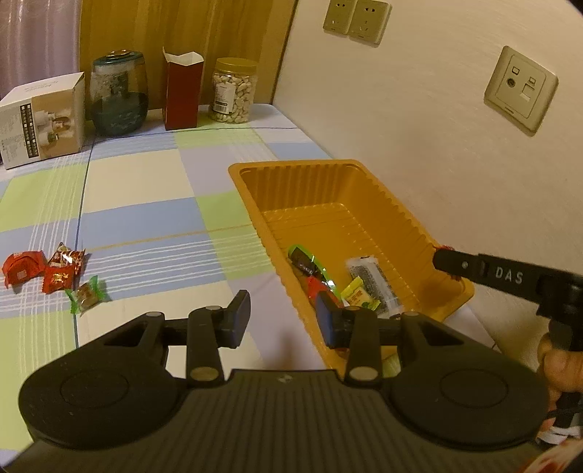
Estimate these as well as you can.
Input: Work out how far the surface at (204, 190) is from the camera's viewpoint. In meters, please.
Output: About 0.390 m
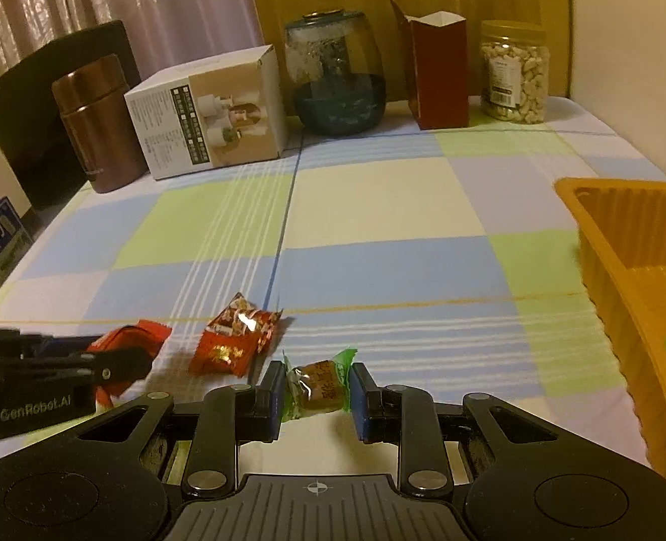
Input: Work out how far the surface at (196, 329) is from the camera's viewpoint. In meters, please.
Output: About 0.265 m
